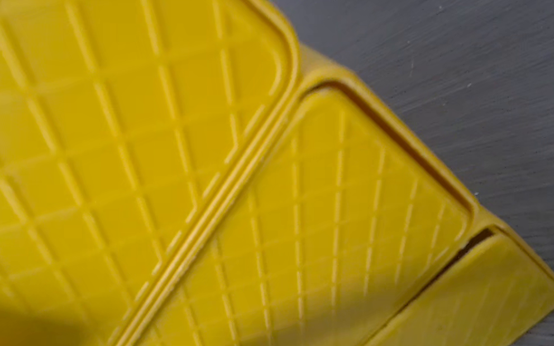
[request] Check whether the distance from the camera to pixel (x=103, y=23) exceeds 40 mm.
(A) Yes (B) No
[reply] (A)
[request] How far is pixel (x=99, y=0) from me, looking through this camera?
(A) 57 mm (B) 80 mm (C) 113 mm (D) 40 mm
[reply] (A)
[request] From where this photo was taken, how far away is pixel (x=284, y=195)?
(A) 82 mm (B) 44 mm (C) 23 mm (D) 13 mm
[reply] (A)
